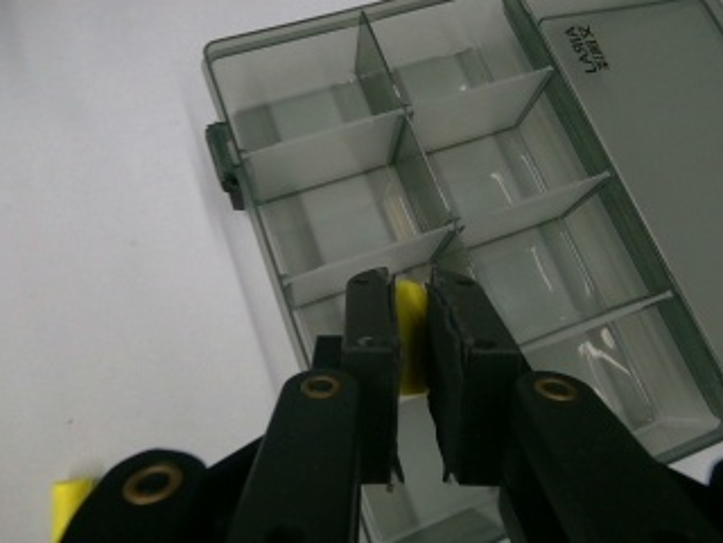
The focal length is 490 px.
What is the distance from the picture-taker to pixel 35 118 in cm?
21.6

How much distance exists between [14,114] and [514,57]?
233mm

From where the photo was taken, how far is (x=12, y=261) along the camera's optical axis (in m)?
0.200

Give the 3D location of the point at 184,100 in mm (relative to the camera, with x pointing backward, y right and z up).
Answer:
(-224, -81, 78)

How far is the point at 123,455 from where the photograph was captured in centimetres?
18.4

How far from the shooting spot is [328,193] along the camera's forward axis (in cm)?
21.5

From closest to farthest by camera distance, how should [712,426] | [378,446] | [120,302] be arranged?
[378,446] < [712,426] < [120,302]

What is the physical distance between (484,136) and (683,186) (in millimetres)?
94

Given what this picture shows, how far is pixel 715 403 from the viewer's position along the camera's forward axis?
16.7cm

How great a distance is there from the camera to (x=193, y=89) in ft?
0.741

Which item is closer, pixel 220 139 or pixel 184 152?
pixel 220 139

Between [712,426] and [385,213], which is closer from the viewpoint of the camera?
[712,426]

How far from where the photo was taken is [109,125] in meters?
0.218

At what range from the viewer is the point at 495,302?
20.8 centimetres

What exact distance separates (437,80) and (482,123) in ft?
0.123

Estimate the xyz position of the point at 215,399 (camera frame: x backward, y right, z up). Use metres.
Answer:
(-0.191, -0.057, -0.050)

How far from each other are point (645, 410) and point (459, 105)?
14.4 cm

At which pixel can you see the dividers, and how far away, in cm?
(412, 159), 19.1 cm
